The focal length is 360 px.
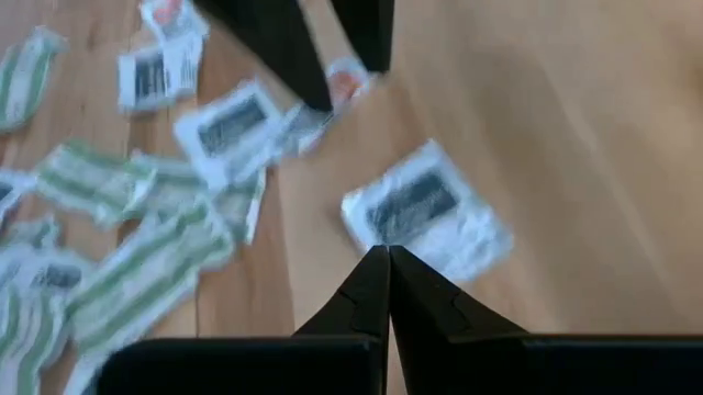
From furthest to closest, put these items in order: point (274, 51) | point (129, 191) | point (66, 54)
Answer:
point (66, 54) → point (129, 191) → point (274, 51)

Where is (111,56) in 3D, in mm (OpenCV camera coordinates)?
(-169, -96, 239)

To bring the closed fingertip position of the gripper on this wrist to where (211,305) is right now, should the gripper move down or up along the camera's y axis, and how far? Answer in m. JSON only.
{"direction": "down", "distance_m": 0.028}

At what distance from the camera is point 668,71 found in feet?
0.503

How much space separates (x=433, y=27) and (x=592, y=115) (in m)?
0.092

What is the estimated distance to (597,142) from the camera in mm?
148

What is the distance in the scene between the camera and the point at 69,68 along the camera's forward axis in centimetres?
24.3

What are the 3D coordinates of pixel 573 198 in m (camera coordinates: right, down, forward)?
(0.085, 0.000, 0.140)

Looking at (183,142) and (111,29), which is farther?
(111,29)

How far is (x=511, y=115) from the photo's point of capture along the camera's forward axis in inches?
6.32

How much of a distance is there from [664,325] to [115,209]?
9.40 inches

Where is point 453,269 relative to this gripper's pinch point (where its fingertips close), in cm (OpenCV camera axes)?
(2.5, 0.9, 2.8)

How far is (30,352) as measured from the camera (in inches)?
6.14

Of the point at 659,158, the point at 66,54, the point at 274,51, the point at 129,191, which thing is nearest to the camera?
the point at 274,51

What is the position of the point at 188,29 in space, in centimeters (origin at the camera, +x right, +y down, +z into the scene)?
(-11.3, -11.2, 23.2)

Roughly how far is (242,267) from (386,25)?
0.388 ft

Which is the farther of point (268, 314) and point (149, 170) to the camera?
point (149, 170)

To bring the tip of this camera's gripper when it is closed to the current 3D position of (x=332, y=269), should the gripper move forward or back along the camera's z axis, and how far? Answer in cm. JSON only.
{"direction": "forward", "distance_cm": 3.9}

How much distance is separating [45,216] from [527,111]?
25.3 cm

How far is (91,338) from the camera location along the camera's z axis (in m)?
0.153

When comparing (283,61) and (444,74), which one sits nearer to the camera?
(283,61)

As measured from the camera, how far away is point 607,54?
16.3 cm

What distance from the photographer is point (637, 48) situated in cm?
16.1

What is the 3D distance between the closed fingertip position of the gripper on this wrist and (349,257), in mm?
43

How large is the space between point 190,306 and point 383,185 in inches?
3.92

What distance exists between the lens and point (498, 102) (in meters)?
0.165

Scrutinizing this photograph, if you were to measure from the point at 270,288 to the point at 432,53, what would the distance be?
14.1 cm
